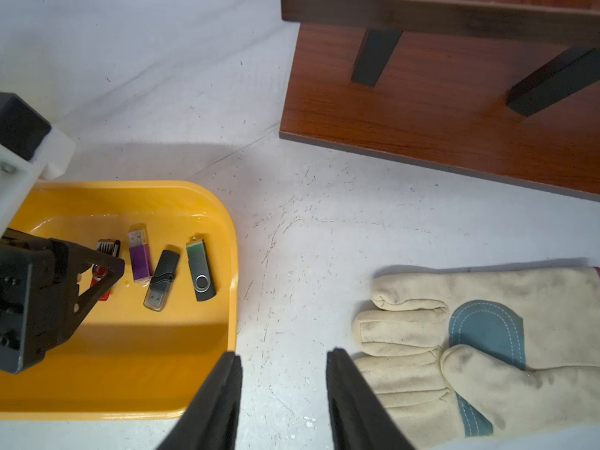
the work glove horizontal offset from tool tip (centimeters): 19.4 right
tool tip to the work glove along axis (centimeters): 9.9
